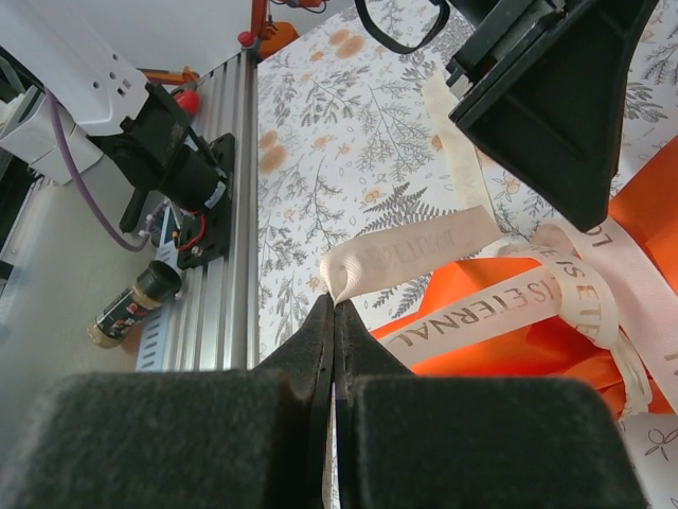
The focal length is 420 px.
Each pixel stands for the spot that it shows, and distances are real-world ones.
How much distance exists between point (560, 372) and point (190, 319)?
35.6 centimetres

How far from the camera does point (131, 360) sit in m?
0.450

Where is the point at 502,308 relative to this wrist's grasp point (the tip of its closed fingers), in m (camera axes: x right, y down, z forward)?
(0.070, 0.004, 0.026)

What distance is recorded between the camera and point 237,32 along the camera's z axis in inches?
26.42

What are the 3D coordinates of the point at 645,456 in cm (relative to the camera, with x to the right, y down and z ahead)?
(15.4, 10.3, 20.9)

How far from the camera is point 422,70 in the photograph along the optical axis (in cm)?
43.9

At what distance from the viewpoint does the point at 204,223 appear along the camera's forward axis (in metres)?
0.484

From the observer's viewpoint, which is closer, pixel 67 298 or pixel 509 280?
pixel 509 280

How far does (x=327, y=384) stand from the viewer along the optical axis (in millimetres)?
75

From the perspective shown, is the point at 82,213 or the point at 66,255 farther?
the point at 82,213

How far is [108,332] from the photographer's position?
1.431ft

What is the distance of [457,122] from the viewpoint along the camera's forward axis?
0.584 ft

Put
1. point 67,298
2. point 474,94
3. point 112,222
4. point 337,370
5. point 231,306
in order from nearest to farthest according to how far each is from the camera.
point 337,370, point 474,94, point 231,306, point 67,298, point 112,222

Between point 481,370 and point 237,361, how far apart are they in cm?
24.2

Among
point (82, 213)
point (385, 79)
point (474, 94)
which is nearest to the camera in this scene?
point (474, 94)

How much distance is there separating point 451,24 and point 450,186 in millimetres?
220

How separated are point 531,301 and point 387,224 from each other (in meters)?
0.198

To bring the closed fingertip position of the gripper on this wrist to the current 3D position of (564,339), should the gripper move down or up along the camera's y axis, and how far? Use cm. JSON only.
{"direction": "down", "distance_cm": 2.1}

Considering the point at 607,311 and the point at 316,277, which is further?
the point at 316,277

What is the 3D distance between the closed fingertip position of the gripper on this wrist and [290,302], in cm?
23.1

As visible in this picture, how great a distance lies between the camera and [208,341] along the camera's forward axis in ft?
1.327

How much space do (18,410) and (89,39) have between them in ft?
1.473

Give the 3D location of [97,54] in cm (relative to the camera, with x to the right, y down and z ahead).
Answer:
(-20.9, -17.1, 35.5)

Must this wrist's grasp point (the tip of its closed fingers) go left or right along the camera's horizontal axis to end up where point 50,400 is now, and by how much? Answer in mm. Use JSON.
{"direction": "left", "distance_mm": 22}

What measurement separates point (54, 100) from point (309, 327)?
391mm

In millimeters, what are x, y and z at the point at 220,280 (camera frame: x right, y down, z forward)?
(-127, 29, 438)

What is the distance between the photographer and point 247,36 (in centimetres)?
67.7
